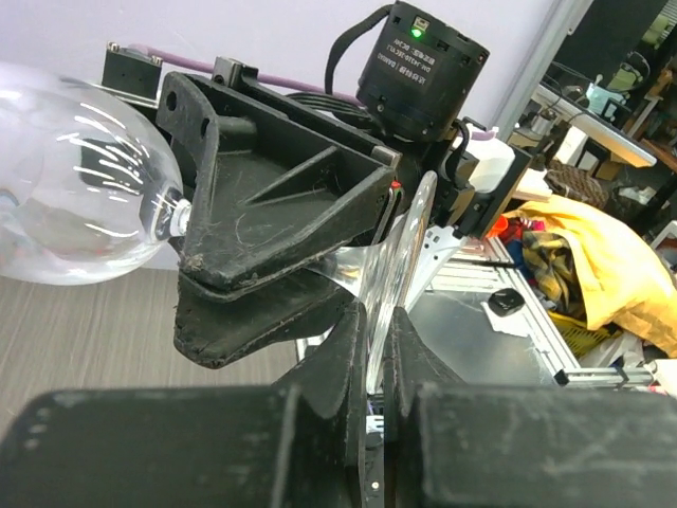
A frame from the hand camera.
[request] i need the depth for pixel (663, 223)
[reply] ~293.7 cm
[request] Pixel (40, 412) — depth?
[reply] ~3.5 cm
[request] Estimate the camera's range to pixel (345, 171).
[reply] ~16.3 cm
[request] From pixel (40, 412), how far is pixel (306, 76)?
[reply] ~68.0 cm
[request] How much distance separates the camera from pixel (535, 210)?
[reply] ~140.5 cm
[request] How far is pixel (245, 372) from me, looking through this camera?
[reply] ~69.7 cm
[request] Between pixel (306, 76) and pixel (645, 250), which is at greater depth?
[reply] Pixel (645, 250)
